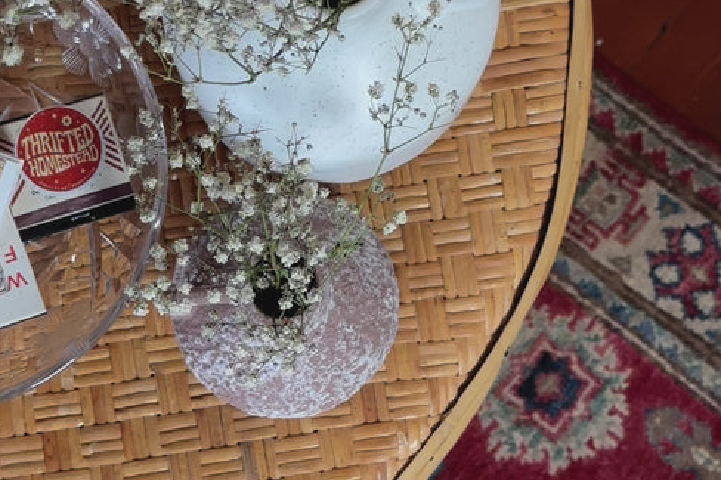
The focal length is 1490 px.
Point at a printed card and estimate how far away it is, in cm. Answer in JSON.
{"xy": [67, 167], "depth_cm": 61.6}
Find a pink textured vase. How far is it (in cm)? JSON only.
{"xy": [327, 338], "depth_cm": 57.6}
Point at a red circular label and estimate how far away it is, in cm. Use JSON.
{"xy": [59, 148], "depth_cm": 61.7}
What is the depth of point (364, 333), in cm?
58.8
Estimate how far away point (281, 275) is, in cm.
54.4
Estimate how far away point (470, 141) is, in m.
0.645
